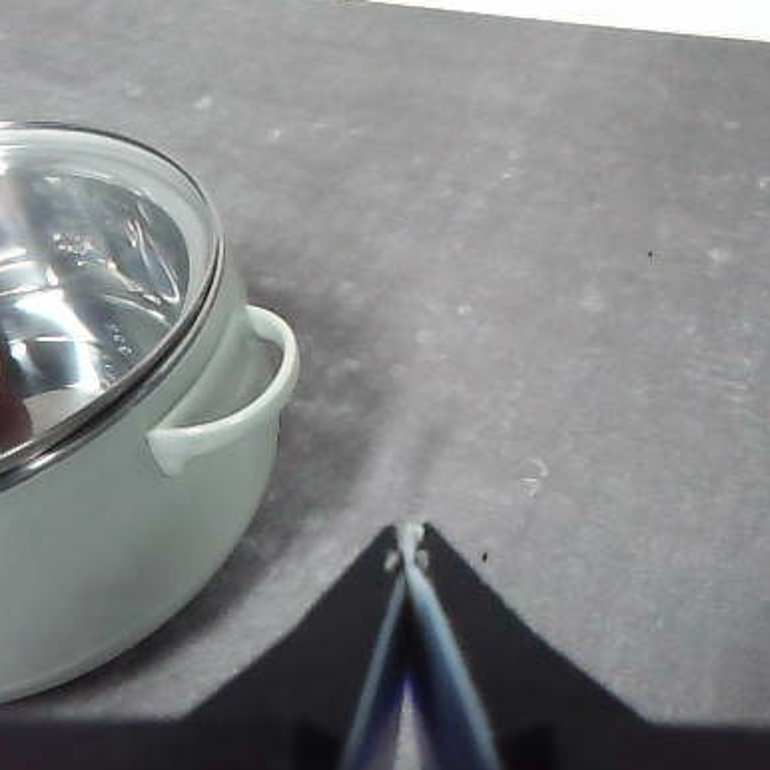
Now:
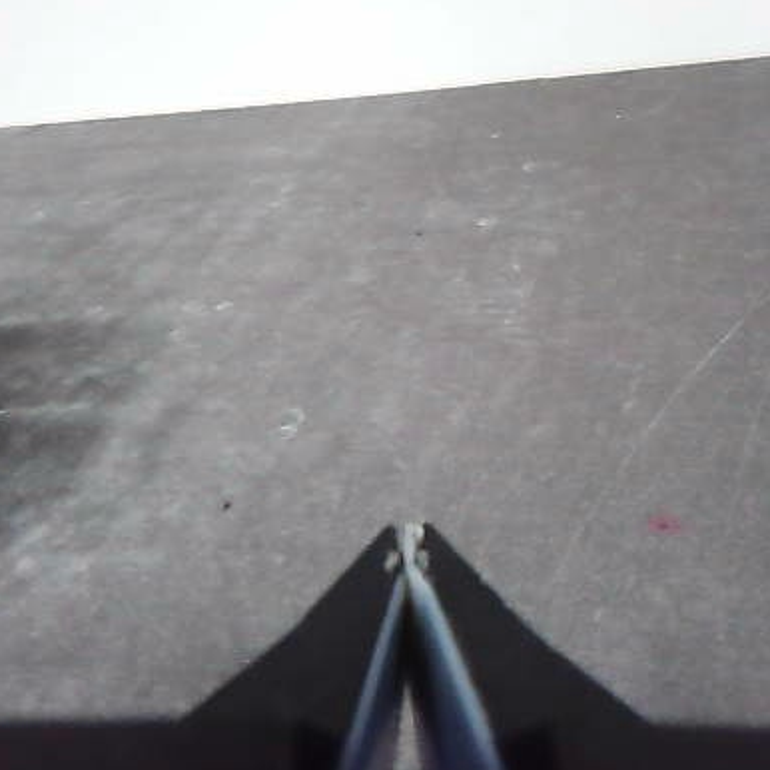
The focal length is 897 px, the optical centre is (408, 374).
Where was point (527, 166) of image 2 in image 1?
[763, 182]
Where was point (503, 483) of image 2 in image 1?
[727, 596]
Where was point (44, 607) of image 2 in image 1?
hidden
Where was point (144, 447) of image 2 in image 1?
[408, 472]
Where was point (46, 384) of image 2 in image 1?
[313, 371]
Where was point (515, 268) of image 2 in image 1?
[746, 328]
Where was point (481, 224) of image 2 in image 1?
[714, 257]
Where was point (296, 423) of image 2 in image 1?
[539, 478]
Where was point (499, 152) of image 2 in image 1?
[735, 153]
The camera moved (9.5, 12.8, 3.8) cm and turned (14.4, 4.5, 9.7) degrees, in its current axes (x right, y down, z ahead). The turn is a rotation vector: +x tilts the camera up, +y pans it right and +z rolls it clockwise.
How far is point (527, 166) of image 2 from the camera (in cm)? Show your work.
In image 1: (763, 182)
Lens distortion: small
Corrected for the turn = (763, 182) rotated by (-14.4, -4.5, -9.7) degrees = (659, 363)
Disparity in y = 363 - 166 = 197 px
Pixels from centre = 363 - 374 = -11 px
Depth = (focal length * move down - pixels from centre * move ahead) / disparity = (897 * 12.8 - (-11) * 3.8) / 197 = (11481.6 - (-41.8)) / 197 = 11523.4 / 197 = 58.5 cm
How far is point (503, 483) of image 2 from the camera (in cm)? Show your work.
In image 1: (727, 596)
Lens distortion: small
Corrected for the turn = (727, 596) rotated by (-14.4, -4.5, -9.7) degrees = (729, 788)
Disparity in y = 788 - 483 = 305 px
Pixels from centre = 788 - 374 = 414 px
Depth = (focal length * move down - pixels from centre * move ahead) / disparity = (897 * 12.8 - 414 * 3.8) / 305 = (11481.6 - 1573.2) / 305 = 9908.4 / 305 = 32.5 cm
